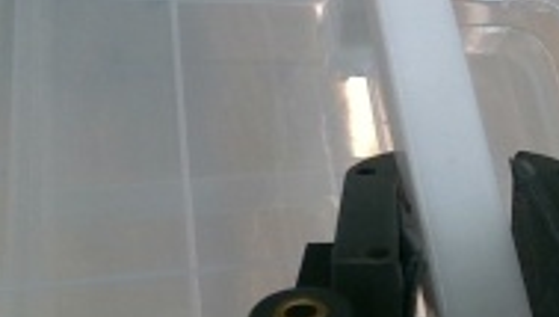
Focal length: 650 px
Which of these is closer to the viewer: the point at (353, 274) or the point at (456, 131)?
Answer:
the point at (353, 274)
What distance is the point at (403, 119) from the camera at?
Answer:
10.0 cm
Find the distance between the point at (424, 229) and the camera.
Answer:
9.0 cm
The point at (291, 303) is how far from the point at (418, 155)?
Answer:
3.4 cm
Find the real distance, not the image one, between the point at (403, 119) and the point at (424, 229).
Answer:
1.9 cm
